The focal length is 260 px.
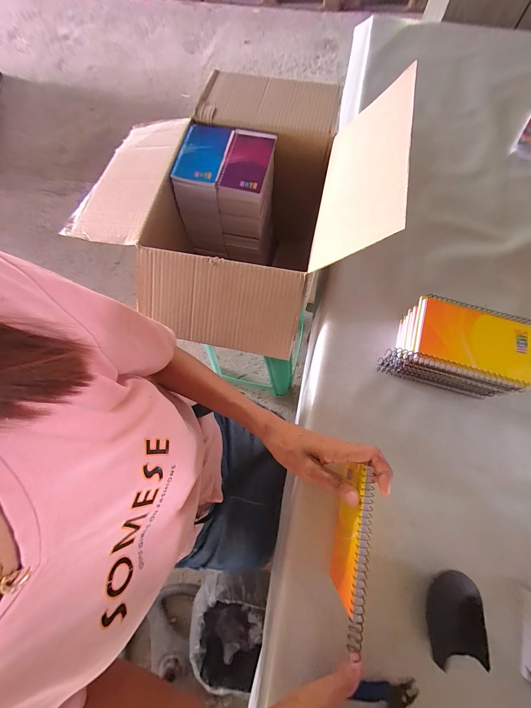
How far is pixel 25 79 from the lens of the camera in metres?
1.50

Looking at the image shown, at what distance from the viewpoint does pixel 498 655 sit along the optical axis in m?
0.28

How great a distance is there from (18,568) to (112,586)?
3.54 inches

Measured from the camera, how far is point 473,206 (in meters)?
0.46

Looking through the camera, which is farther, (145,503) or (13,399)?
(145,503)

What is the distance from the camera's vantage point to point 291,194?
0.56 m

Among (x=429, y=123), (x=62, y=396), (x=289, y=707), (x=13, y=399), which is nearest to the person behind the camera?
(x=13, y=399)

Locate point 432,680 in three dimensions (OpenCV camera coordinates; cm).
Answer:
(18.0, 35.2, 28.2)

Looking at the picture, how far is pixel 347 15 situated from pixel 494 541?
236.7 cm

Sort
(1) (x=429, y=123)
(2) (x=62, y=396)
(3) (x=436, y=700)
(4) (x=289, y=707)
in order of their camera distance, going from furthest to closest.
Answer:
(1) (x=429, y=123)
(3) (x=436, y=700)
(4) (x=289, y=707)
(2) (x=62, y=396)

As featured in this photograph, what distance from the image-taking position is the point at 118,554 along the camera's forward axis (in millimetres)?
220

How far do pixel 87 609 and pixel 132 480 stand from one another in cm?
8.5

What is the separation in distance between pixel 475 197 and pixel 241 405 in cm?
54.3

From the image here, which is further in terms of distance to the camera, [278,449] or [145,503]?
[278,449]

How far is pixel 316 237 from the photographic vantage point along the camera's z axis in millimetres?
430

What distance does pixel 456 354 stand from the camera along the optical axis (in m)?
0.33

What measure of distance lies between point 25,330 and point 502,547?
0.53 metres

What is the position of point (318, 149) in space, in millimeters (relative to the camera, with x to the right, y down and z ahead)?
(98, -374, 480)

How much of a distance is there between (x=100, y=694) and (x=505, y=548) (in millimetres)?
467

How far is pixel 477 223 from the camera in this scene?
0.45 meters

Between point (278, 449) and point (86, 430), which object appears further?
point (278, 449)

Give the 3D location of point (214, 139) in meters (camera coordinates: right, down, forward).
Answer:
(-0.092, -0.385, 0.470)

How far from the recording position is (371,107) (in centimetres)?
39.8
